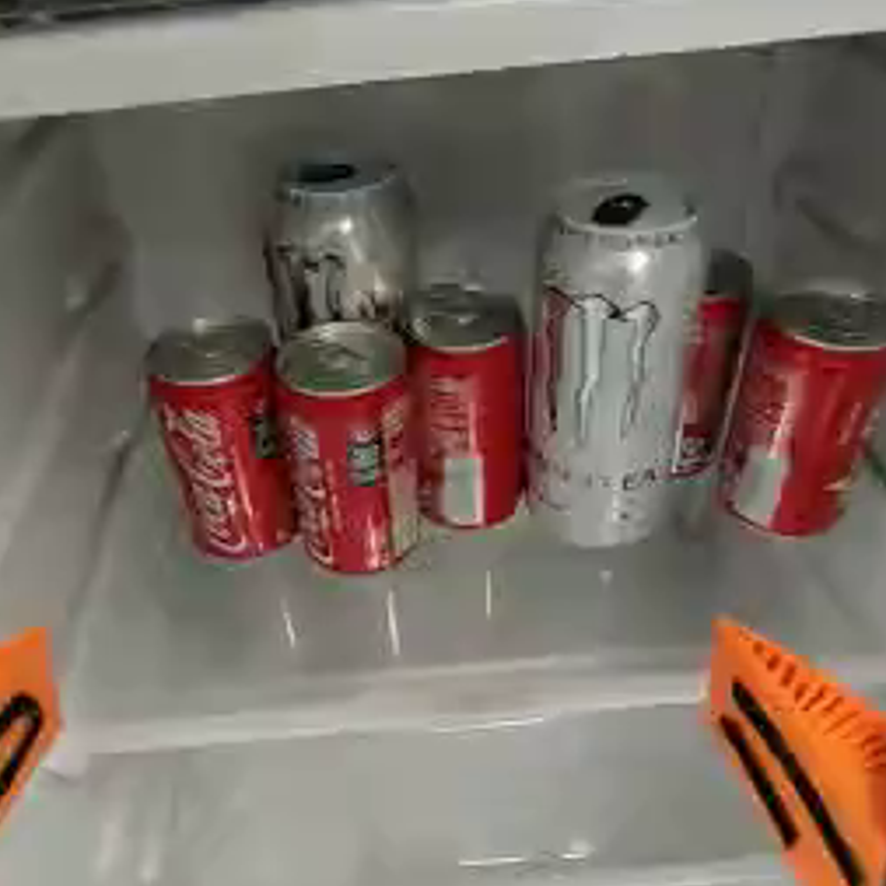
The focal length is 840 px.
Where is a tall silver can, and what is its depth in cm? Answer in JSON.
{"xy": [618, 372], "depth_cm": 31.9}
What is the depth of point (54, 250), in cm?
38.4
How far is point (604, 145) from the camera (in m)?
0.464
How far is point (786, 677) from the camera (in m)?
0.154
